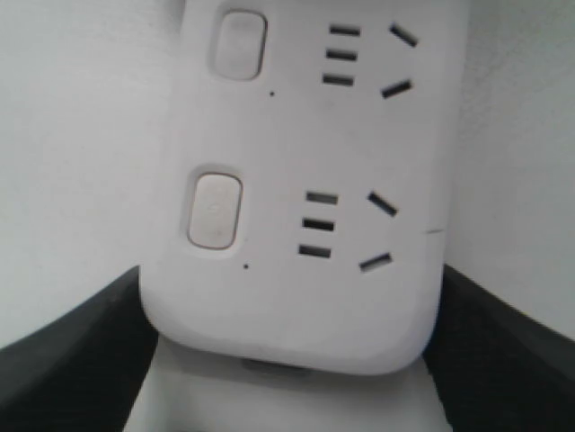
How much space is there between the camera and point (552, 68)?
0.443ft

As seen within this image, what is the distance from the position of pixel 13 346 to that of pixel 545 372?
0.297 ft

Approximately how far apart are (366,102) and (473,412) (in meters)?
0.071

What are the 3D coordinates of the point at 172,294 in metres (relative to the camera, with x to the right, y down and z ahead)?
(-0.025, 0.022, 0.098)

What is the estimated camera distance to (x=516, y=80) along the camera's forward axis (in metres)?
0.135

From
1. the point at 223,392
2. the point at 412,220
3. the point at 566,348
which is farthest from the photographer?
the point at 223,392

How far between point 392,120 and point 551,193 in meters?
0.062

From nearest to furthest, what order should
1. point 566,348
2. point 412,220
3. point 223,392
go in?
point 566,348
point 412,220
point 223,392

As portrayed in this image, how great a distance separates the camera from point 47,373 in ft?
0.238

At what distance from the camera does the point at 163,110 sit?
0.137m

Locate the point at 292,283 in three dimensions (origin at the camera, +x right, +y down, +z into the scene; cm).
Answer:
(0.1, 1.9, 9.7)

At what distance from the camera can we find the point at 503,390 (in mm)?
83

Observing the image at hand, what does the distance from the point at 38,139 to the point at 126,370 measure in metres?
0.078

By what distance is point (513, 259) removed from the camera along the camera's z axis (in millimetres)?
128

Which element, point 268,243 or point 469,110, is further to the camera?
point 469,110

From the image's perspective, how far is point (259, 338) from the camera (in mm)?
96

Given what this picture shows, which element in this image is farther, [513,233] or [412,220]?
[513,233]

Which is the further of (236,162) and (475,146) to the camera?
(475,146)

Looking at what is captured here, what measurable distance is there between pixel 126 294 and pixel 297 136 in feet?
0.170

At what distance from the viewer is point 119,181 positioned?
134mm

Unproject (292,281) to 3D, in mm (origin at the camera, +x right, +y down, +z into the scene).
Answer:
(1, 19, 97)

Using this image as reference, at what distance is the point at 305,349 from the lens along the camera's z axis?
95 millimetres
